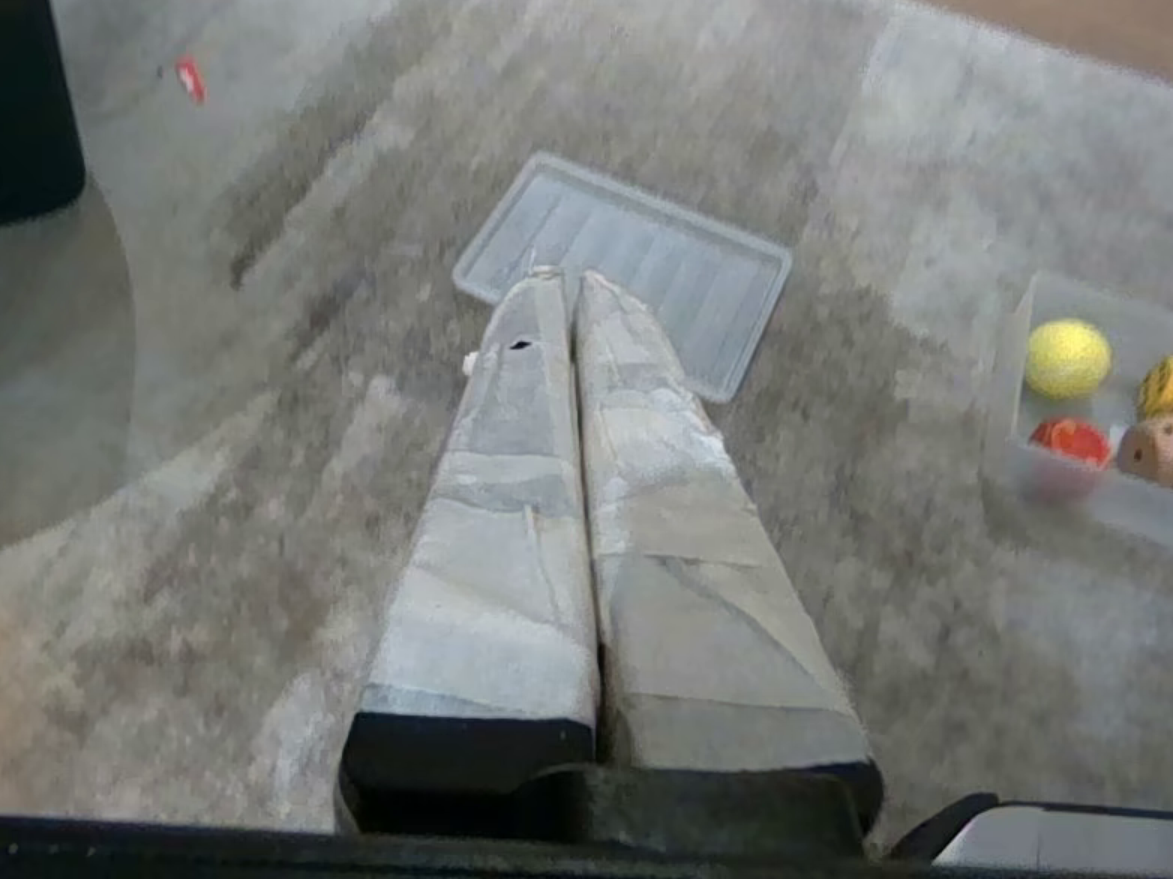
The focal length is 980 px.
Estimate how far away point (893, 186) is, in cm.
96.8
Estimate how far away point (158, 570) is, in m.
0.742
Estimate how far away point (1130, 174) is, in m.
0.985
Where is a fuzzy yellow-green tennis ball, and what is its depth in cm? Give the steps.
Position in the image: (1070, 356)
Opposite edges: (1028, 358), (1110, 358)
Span in pixels = 1110 − 1028 = 82 px
Actual span ≈ 6.4 cm
Depth = focal length × actual span / span in pixels = 980 × 6.4 / 82 = 76.5 cm
